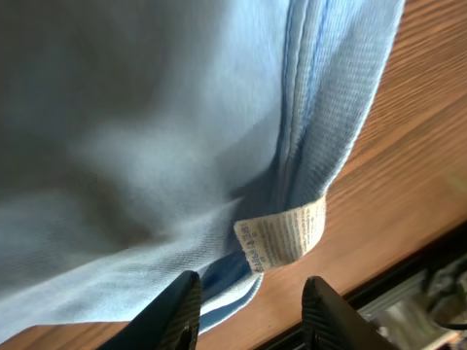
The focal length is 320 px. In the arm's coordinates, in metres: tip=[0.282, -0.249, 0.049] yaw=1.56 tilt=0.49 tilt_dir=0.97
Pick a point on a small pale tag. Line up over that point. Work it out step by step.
Small pale tag: at (277, 237)
Spot straight below the gripper: (198, 174)
Gap right in the picture ≈ 0.029 m
Gap up in the picture ≈ -0.033 m
Picture right, in the arm's axes = (cos(yaw), sin(yaw)) = (cos(1.56), sin(1.56)) = (0.011, 1.000)
Picture up, in the arm's axes = (-sin(yaw), cos(yaw)) = (-1.000, 0.011)
Move = gap right × picture right + gap up × picture up = 0.029 × (0.011, 1.000) + (-0.033) × (-1.000, 0.011) = (0.033, 0.029) m
New position = tip + move = (0.282, -0.249) + (0.033, 0.029) = (0.315, -0.220) m
Distance to move = √(0.033² + 0.029²) = 0.044 m
Lined up already (within 0.02 m)? 0.044 ≥ 0.02, so no
